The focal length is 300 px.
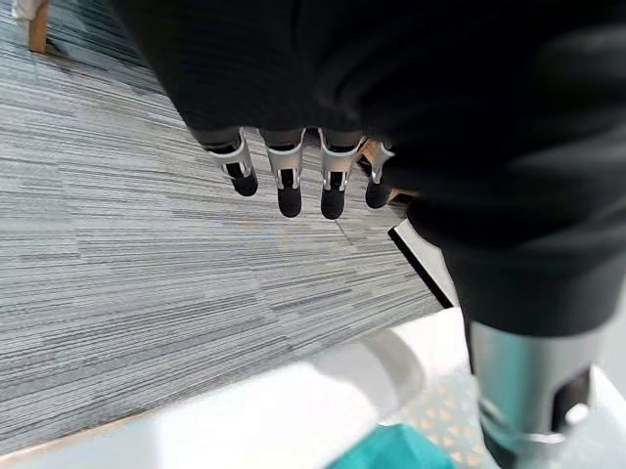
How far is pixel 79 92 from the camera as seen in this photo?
76.7cm

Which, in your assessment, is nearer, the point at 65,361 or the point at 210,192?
the point at 65,361

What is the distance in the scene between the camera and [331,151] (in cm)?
15.7

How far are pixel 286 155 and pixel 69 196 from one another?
68.2cm

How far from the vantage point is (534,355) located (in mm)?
74

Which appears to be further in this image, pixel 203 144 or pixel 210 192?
pixel 210 192

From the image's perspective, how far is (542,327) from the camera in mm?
69

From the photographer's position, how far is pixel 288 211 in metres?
0.200

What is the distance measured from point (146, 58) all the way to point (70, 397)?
0.578 m

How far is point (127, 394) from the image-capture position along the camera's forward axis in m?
0.503

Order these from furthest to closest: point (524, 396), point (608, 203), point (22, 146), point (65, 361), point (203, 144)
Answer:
point (22, 146), point (65, 361), point (203, 144), point (524, 396), point (608, 203)

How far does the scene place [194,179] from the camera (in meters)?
0.834

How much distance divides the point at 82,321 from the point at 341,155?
1.892 feet

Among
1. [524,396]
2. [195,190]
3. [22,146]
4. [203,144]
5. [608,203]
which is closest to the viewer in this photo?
[608,203]

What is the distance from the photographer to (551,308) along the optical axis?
2.56 inches

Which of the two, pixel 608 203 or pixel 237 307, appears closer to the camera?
pixel 608 203

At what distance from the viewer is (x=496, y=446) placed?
0.098 metres

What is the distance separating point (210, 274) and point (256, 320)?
0.153 meters

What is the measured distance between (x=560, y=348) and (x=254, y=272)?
0.746 meters

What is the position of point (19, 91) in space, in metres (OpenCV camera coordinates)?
(-0.670, -0.362, 0.678)

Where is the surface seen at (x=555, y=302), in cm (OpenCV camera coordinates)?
(4.9, 1.0, 6.4)

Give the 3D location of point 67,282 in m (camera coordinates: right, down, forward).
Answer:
(-0.444, 0.053, 0.543)

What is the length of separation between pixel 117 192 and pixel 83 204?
0.076m
